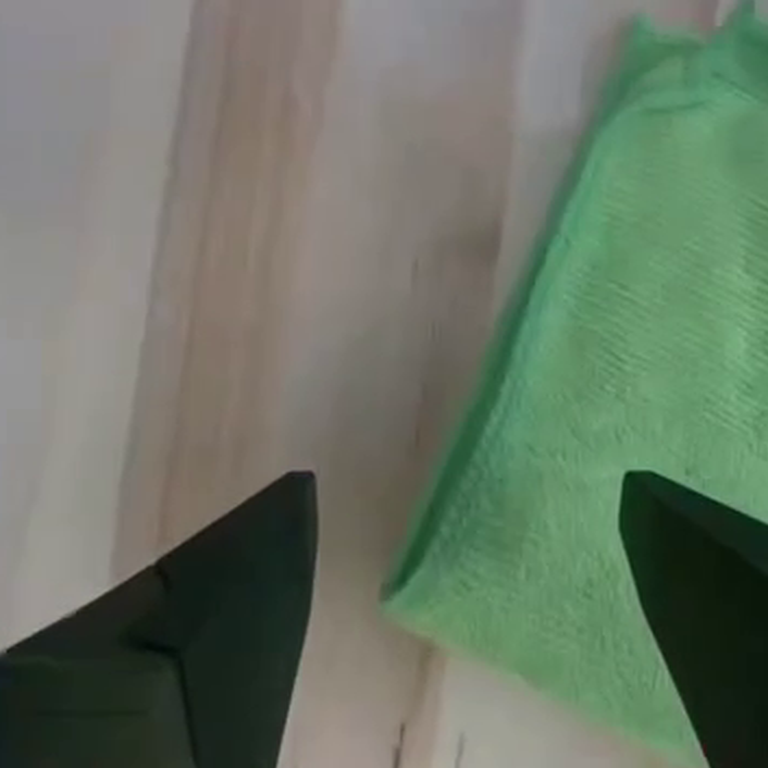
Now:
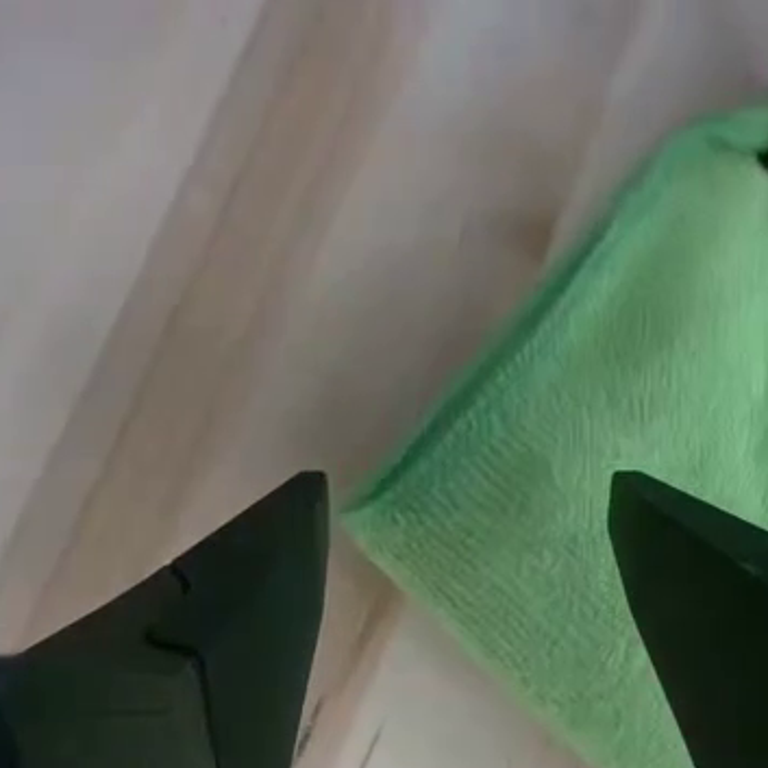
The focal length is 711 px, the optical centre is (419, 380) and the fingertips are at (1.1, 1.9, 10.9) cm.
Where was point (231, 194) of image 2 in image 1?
[194, 299]
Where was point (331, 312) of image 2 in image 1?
[313, 385]
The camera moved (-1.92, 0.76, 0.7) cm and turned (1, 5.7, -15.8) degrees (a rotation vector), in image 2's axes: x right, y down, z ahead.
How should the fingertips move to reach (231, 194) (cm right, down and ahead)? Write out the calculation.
Match in image 1: (194, 299)
Lens distortion: small
Corrected for the turn = (194, 299) rotated by (-1, -5.7, 15.8) degrees = (145, 239)
Parallax in x = 145 - 231 = -86 px
Pixels from centre = 145 - 419 = -274 px
Depth = (focal length · move right - pixels from centre · move ahead) / parallax = (711 · (-1.92) - (-274) · 0.7) / (-86) = (-1365.12 - (-191.8)) / (-86) = -1173.32 / (-86) = 13.6 cm
Right of the camera = (x - centre x) · depth / focal length = (231 - 419) · 13.6 / 711 = -3.6 cm
Down from the camera = (y - centre y) · depth / focal length = (194 - 380) · 13.6 / 711 = -3.6 cm
From the fingertips = (right, down, depth) - fingertips = (-3.6, -3.6, 13.6) - (1.1, 1.9, 10.9) = (-4.7, -5.5, 2.7) cm
Between the fingers? no
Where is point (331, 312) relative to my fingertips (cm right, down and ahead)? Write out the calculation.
Match in image 1: (313, 385)
Lens distortion: small
Corrected for the turn = (313, 385) rotated by (-1, -5.7, 15.8) degrees = (241, 358)
Parallax in x = 241 - 331 = -90 px
Pixels from centre = 241 - 419 = -178 px
Depth = (focal length · move right - pixels from centre · move ahead) / parallax = (711 · (-1.92) - (-178) · 0.7) / (-90) = (-1365.12 - (-124.6)) / (-90) = -1240.52 / (-90) = 13.8 cm
Right of the camera = (x - centre x) · depth / focal length = (331 - 419) · 13.8 / 711 = -1.7 cm
Down from the camera = (y - centre y) · depth / focal length = (312 - 380) · 13.8 / 711 = -1.3 cm
From the fingertips = (right, down, depth) - fingertips = (-1.7, -1.3, 13.8) - (1.1, 1.9, 10.9) = (-2.8, -3.2, 2.9) cm
Between the fingers? no
